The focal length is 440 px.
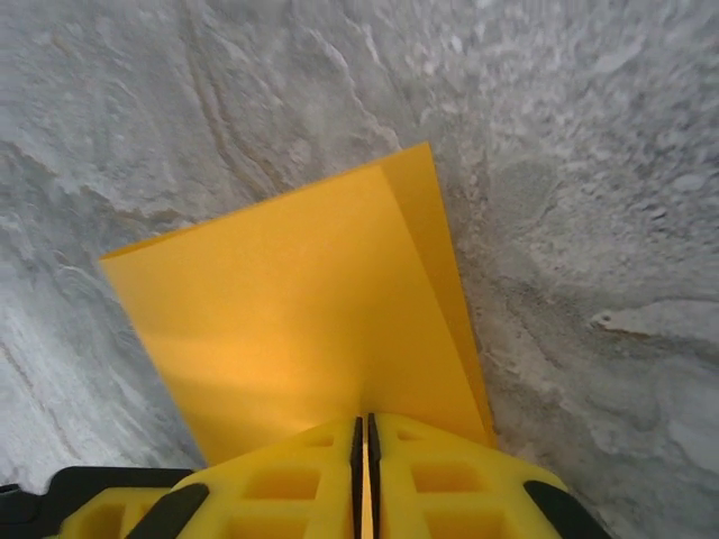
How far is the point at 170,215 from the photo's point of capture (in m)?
0.135

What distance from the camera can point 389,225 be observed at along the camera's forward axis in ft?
0.265

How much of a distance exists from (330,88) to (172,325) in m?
0.079

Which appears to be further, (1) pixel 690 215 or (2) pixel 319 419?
(2) pixel 319 419

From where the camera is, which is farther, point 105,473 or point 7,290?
point 7,290

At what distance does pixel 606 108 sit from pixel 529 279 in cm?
2.9

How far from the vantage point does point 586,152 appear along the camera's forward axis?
68mm

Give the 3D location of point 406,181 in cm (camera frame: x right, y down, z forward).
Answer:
(0.8, -1.6, 8.0)

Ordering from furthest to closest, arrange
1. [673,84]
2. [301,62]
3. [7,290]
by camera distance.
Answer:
[7,290] → [301,62] → [673,84]

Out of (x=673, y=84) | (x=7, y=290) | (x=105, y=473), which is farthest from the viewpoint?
(x=7, y=290)

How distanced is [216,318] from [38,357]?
0.179 meters

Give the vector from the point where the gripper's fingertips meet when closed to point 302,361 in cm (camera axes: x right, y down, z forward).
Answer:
(-1.4, -1.5, 0.5)

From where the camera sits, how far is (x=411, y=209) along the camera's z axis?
3.15 inches

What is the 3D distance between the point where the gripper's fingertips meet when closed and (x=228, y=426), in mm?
49

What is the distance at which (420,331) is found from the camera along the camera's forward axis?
8.3 centimetres

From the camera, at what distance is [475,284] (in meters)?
0.083

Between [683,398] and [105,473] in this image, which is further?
[105,473]

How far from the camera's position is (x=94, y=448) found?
0.680ft

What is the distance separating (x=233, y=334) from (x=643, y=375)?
0.285 ft

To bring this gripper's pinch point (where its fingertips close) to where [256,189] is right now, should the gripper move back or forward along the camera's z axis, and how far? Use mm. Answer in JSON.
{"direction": "forward", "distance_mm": 18}

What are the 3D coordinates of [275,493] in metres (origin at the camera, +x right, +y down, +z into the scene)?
(-0.014, 0.036, 0.070)

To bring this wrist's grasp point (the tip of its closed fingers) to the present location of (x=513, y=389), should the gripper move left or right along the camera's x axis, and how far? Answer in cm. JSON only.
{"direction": "right", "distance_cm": 2.8}

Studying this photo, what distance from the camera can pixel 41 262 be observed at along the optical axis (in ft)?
0.659

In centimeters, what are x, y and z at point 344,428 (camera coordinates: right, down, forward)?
(-0.3, 3.0, 8.2)

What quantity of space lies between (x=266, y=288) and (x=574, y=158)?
2.61 inches

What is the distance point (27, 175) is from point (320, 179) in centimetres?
16.7

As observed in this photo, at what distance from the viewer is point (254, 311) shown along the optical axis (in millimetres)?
103
